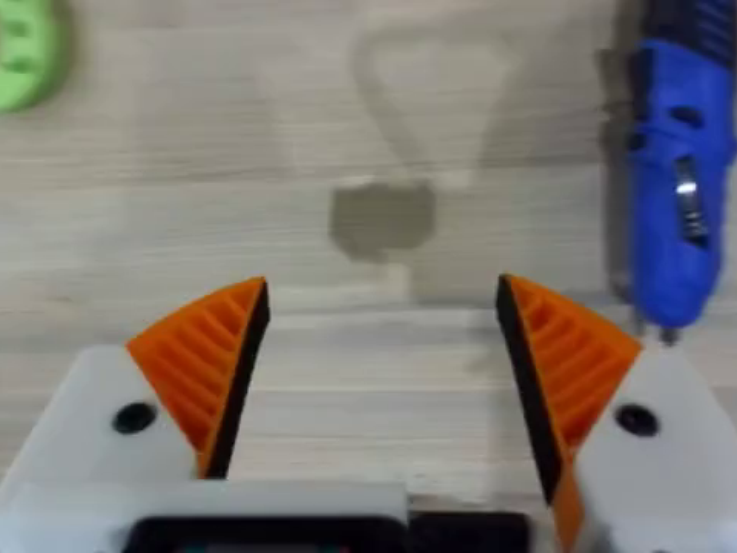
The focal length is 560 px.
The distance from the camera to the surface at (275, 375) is 0.390 m.
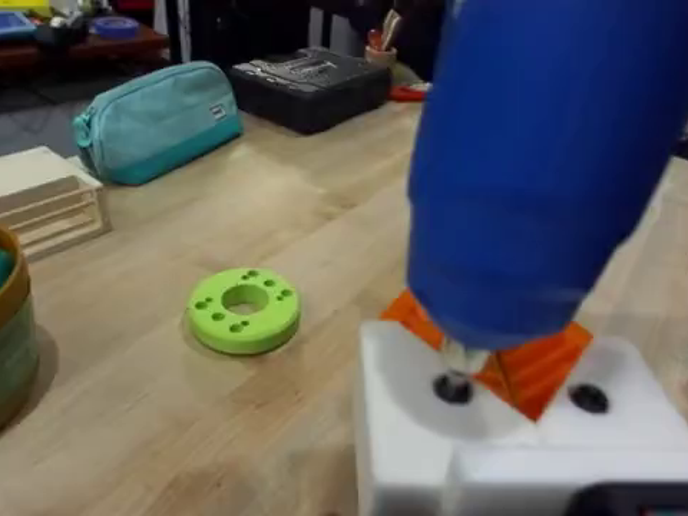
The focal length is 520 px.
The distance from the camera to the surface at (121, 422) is 0.337 m.
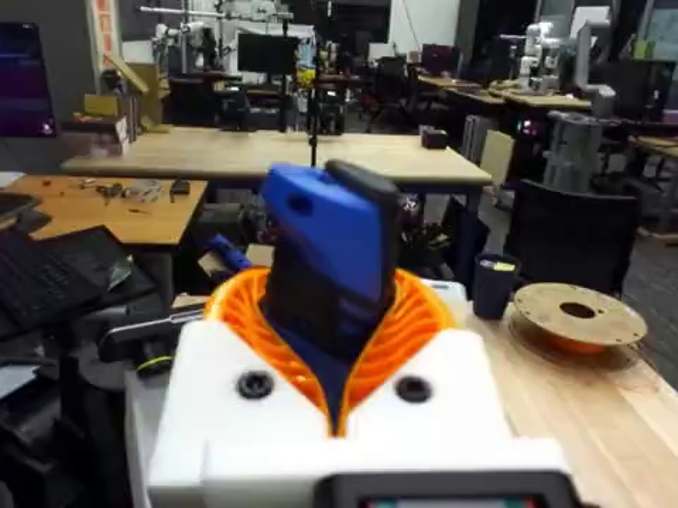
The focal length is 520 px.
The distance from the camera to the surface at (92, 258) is 1.012 m.
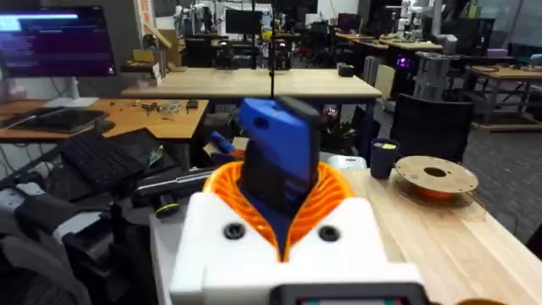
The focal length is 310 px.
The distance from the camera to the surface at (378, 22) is 5.502 m.
